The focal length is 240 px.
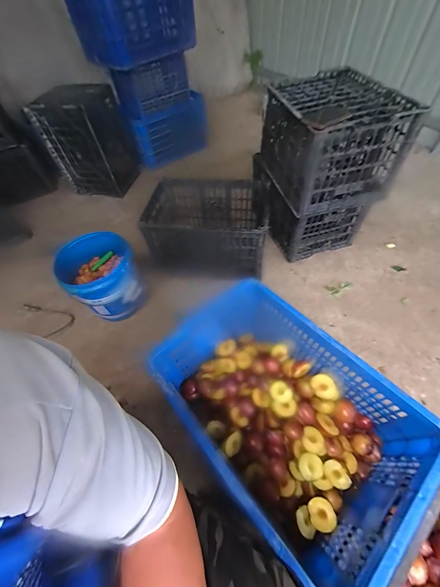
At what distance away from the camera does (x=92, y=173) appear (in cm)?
131.3

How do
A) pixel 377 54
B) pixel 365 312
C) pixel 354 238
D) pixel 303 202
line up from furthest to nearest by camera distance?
pixel 377 54, pixel 354 238, pixel 365 312, pixel 303 202

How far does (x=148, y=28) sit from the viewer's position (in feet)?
2.609

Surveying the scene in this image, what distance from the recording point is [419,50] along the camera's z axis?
5.127 feet

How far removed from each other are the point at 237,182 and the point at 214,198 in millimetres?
131

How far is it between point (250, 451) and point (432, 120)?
2.280 meters

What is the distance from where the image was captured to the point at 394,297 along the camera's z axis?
98.2cm

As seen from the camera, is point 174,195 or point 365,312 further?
point 174,195

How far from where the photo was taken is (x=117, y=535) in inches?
9.06

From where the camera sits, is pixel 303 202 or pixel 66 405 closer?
pixel 66 405

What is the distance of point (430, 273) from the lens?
3.500 feet

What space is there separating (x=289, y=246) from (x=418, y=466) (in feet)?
2.743

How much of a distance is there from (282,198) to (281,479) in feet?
3.301

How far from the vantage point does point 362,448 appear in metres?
0.590

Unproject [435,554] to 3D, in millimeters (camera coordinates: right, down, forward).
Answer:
(402, 487, 448)

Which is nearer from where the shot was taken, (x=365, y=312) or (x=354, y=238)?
(x=365, y=312)

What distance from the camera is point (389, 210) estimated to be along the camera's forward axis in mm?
1338

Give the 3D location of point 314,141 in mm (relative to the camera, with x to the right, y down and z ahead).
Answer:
(274, -441, 696)

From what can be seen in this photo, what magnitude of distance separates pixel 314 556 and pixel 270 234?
108.7 centimetres

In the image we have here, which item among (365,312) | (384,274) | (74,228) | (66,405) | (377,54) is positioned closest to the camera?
(66,405)

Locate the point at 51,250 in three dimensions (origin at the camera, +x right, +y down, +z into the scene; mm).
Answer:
(-773, -198, 1099)

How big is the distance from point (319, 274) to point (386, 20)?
1.986 metres

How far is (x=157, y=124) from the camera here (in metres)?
1.403
